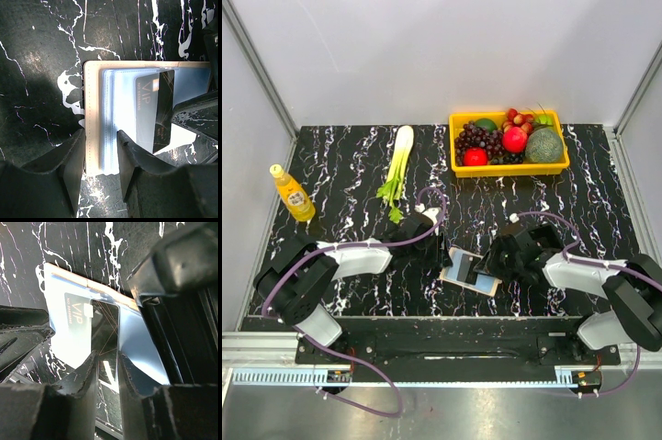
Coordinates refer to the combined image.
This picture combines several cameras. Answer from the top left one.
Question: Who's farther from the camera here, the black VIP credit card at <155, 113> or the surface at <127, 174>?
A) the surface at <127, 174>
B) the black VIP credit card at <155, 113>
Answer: B

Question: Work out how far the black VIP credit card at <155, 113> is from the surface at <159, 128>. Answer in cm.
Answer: 1.8 centimeters

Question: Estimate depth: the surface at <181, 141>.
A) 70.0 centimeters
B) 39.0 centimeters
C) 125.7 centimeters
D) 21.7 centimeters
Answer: D

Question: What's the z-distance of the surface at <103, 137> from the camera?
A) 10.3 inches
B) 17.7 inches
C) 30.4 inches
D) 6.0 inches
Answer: D

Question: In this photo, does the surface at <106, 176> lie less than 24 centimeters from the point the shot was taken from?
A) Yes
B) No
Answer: A

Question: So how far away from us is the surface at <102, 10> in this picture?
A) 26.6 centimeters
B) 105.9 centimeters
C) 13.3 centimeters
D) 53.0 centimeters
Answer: C

